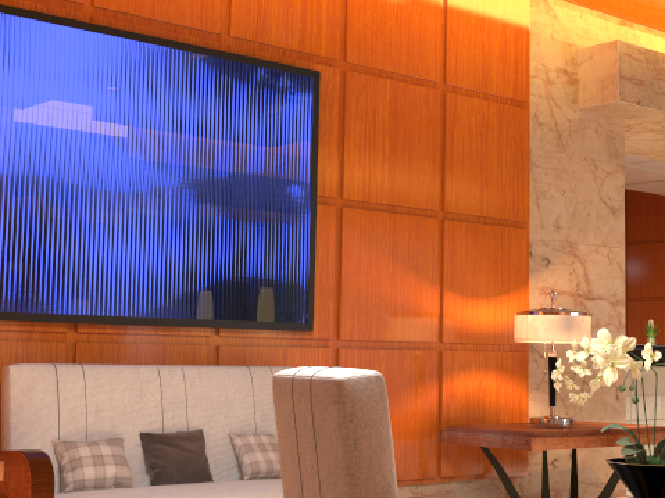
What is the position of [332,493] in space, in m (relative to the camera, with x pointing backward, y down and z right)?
(-2.91, 0.57, 0.00)

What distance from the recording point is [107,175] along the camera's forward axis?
6.05 m

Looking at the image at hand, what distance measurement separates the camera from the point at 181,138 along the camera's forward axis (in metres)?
6.32

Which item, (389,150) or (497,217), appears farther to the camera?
(497,217)

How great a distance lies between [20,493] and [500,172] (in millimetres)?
3910

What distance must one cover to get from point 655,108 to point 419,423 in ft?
9.44

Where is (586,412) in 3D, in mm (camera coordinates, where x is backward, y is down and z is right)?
(-8312, 1113, 1727)

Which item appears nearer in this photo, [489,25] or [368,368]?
[368,368]

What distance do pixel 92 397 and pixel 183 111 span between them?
61.3 inches

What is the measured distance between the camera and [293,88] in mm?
6783

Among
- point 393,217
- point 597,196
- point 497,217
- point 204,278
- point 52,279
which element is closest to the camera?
point 52,279

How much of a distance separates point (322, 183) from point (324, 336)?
0.86 metres

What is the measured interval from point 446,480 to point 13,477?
3.07 meters

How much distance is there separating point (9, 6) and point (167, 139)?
1.01 m

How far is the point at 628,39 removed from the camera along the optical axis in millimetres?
8838

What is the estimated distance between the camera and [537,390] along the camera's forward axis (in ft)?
26.3

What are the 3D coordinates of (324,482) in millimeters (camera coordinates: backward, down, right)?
(-2964, 555, -18)

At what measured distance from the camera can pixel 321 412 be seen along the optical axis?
9.64 ft

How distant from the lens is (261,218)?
6.60 m

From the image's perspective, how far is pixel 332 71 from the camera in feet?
23.1

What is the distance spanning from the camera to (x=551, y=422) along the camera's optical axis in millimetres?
7034

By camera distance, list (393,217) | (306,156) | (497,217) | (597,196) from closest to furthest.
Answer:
1. (306,156)
2. (393,217)
3. (497,217)
4. (597,196)

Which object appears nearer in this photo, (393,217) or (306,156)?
(306,156)
